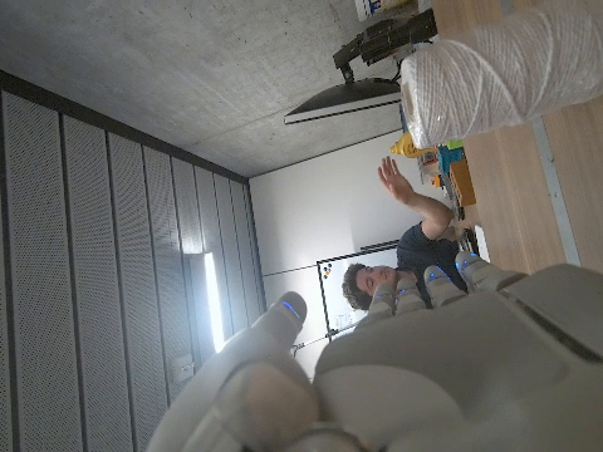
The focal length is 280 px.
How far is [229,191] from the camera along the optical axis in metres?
2.460

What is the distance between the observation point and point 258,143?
2.167 metres

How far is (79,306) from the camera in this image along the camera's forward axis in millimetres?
1372

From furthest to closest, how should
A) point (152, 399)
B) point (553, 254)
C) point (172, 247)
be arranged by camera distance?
point (172, 247) > point (152, 399) > point (553, 254)

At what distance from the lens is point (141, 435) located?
4.838 feet

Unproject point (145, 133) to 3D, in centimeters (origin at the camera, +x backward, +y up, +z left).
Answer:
(-185.7, 51.5, 94.2)

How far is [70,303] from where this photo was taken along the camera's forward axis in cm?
134.5

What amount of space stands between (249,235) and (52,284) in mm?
1422

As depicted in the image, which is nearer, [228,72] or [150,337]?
[228,72]

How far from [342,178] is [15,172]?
1.862 meters

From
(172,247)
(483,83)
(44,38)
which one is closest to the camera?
(483,83)

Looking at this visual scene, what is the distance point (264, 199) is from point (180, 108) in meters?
1.112

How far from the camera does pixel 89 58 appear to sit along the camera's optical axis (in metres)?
1.301

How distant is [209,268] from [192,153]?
79.7 centimetres

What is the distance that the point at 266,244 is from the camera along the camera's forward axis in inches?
103.80

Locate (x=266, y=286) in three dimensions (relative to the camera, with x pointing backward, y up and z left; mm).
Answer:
(-2608, -522, 305)

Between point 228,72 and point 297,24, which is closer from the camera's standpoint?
point 297,24

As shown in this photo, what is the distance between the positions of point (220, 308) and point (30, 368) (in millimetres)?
1033

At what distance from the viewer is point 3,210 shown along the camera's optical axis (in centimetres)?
122.9

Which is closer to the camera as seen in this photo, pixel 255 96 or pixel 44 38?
pixel 44 38

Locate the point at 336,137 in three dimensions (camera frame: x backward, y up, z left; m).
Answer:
(-2.224, 0.643, -0.286)

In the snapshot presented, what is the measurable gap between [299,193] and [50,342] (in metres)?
1.772

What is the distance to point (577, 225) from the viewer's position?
0.590ft
